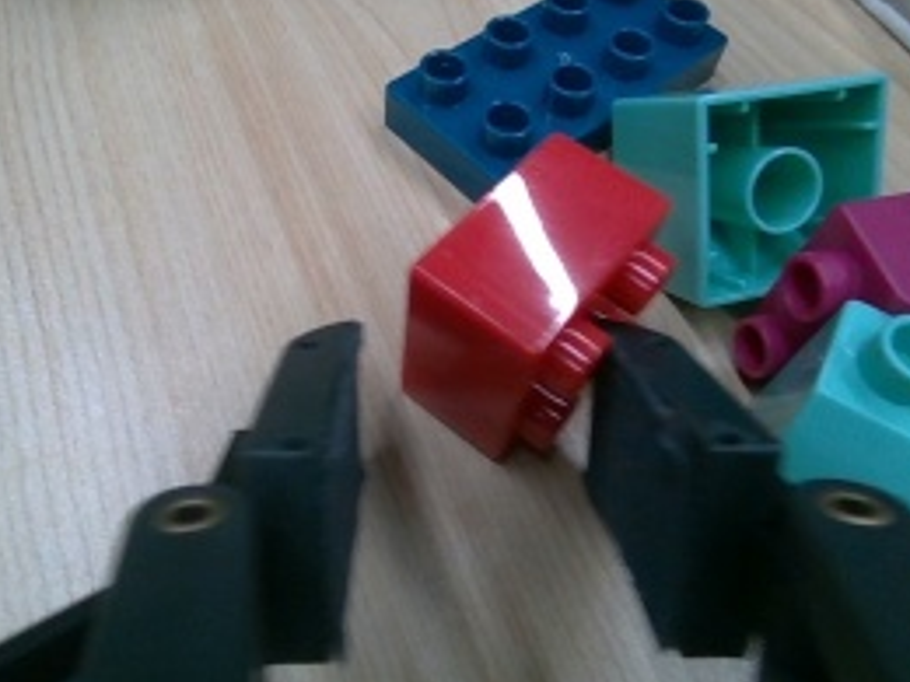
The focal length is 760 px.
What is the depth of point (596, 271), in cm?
8.1
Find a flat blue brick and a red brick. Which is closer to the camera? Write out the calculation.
Flat blue brick: pixel (558, 75), depth ≈ 13.6 cm
Red brick: pixel (516, 302), depth ≈ 7.9 cm
Compare the depths: 7.9 < 13.6
Closer: red brick
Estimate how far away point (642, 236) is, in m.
0.084
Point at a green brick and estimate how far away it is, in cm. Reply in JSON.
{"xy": [764, 176], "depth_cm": 12.1}
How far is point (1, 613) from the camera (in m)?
0.098
